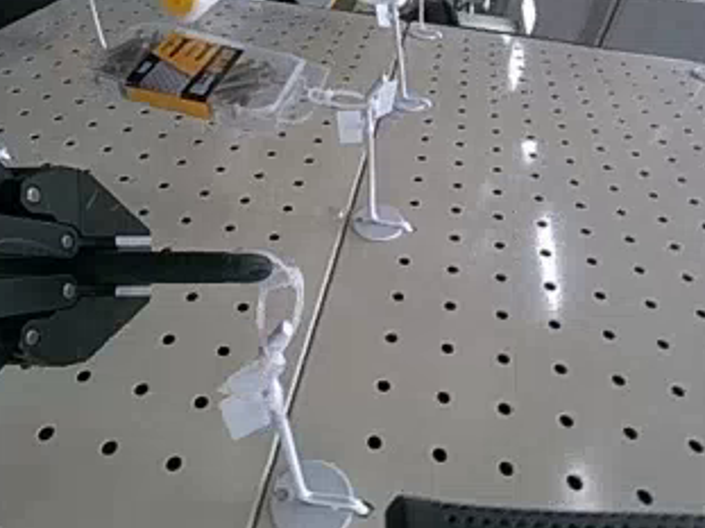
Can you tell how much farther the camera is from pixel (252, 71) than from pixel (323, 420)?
4cm

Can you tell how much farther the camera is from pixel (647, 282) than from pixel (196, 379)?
7cm

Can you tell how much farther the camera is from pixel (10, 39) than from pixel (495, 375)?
23cm

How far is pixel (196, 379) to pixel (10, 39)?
46cm

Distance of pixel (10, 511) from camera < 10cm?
no

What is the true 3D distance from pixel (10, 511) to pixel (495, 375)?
22cm

